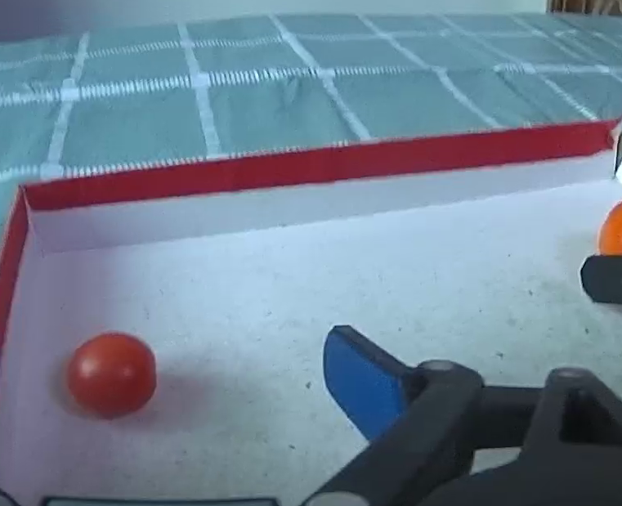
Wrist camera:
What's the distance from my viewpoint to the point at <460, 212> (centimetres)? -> 28.9 centimetres
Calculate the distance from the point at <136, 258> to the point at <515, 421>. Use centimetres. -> 18.9 centimetres
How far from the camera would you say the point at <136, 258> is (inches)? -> 9.8 inches
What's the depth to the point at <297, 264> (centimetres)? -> 25.4 centimetres
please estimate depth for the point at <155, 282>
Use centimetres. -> 23.8 centimetres
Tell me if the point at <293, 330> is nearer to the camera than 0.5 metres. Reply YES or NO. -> YES
